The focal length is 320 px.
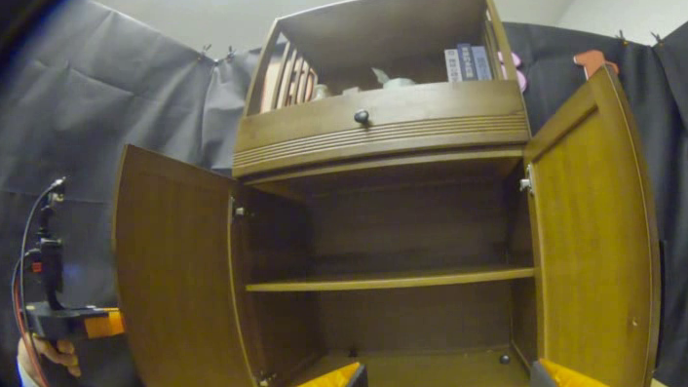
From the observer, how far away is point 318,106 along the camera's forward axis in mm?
573

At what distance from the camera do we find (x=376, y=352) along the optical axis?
0.804m

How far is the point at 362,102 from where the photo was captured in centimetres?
54.8

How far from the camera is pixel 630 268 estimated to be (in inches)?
6.84

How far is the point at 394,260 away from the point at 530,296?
1.269 feet

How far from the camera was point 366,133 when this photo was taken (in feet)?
1.735

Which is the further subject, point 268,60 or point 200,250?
point 268,60

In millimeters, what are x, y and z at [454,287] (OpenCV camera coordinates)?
(298, 293, 783)

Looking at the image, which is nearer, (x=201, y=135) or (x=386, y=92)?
(x=386, y=92)

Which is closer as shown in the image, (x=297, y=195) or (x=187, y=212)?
(x=187, y=212)

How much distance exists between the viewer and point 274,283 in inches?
22.69

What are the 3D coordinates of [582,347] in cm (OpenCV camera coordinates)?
(27.1, 20.7, 24.6)

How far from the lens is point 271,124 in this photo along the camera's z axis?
59.5cm

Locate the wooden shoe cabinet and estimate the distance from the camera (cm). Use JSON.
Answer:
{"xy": [383, 129], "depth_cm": 52.2}

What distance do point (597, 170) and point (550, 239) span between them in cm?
18.7

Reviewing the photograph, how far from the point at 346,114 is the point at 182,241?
1.204 feet

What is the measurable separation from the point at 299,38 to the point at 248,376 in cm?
99.1

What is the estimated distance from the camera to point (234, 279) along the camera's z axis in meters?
0.554
